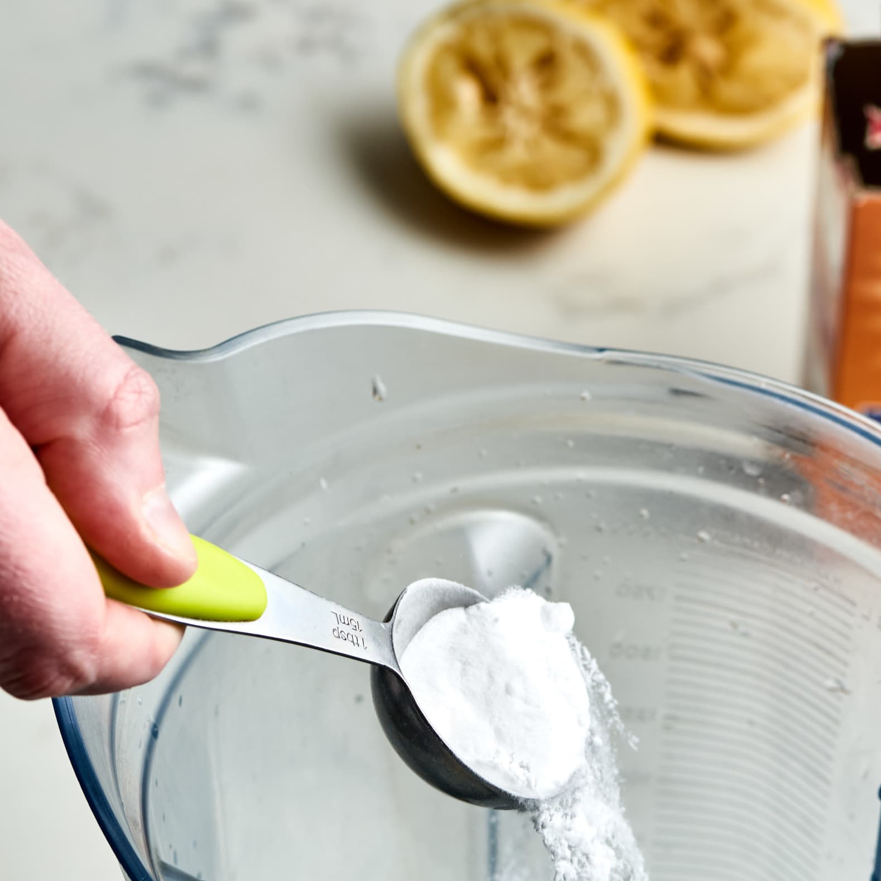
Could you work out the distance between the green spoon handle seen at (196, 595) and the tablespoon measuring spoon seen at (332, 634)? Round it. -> About 4 centimetres, straight-line.
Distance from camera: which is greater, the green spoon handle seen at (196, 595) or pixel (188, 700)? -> Pixel (188, 700), it's more distant.
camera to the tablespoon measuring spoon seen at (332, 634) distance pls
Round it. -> 52 centimetres, roughly.
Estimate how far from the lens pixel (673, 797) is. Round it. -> Roughly 66 centimetres.
